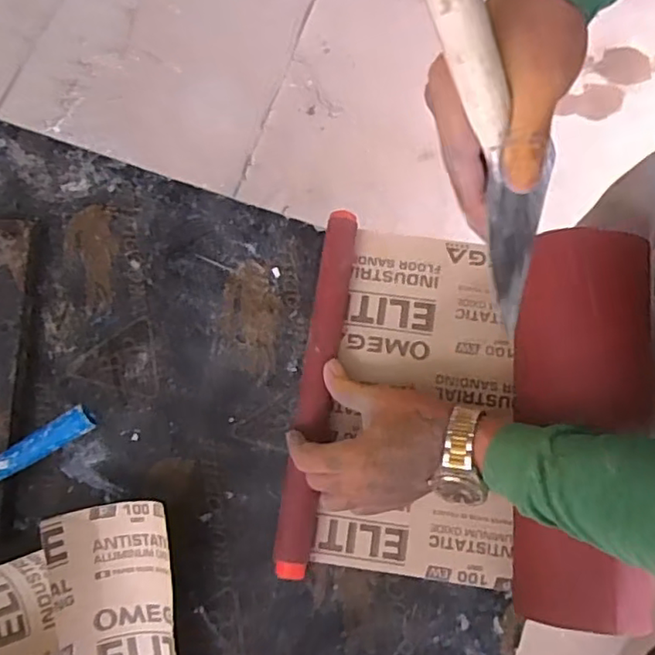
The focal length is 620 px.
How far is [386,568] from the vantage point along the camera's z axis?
522 mm

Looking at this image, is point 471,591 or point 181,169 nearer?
point 471,591

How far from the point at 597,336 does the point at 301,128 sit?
115.9 cm

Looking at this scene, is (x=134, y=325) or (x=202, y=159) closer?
(x=134, y=325)

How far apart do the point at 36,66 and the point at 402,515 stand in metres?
1.513

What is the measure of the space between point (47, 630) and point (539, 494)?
0.419 meters

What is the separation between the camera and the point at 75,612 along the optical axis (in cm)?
48.5

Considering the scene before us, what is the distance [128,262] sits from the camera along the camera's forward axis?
0.598m

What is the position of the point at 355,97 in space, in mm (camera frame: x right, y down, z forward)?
(68, -555, 1517)

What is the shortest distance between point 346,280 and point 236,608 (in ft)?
0.997

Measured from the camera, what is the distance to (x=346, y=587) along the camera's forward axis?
521mm

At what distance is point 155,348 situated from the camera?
0.578 meters

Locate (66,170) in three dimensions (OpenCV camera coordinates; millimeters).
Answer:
(-258, -154, 619)

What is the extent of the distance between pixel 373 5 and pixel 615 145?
69.3 centimetres

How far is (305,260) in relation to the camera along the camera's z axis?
58.9cm

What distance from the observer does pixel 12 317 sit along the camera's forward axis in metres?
0.569

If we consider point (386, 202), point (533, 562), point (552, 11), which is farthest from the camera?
point (386, 202)

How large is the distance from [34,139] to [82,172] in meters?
0.063

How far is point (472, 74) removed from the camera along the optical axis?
32.1 cm

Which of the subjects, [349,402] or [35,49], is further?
[35,49]

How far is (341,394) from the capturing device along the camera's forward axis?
20.71 inches

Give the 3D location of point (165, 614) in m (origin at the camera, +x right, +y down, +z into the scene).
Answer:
(-0.131, 0.234, 0.492)

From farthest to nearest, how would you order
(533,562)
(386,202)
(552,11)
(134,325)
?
1. (386,202)
2. (134,325)
3. (533,562)
4. (552,11)
